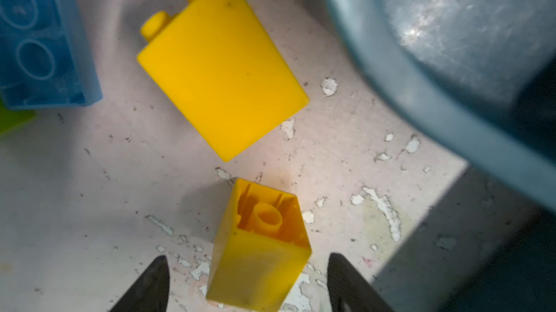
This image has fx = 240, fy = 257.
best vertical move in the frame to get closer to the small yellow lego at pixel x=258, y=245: up
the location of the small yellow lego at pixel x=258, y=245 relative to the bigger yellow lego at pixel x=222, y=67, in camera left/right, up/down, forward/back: 1.1 centimeters to the right, 5.7 centimeters down and 2.5 centimeters forward
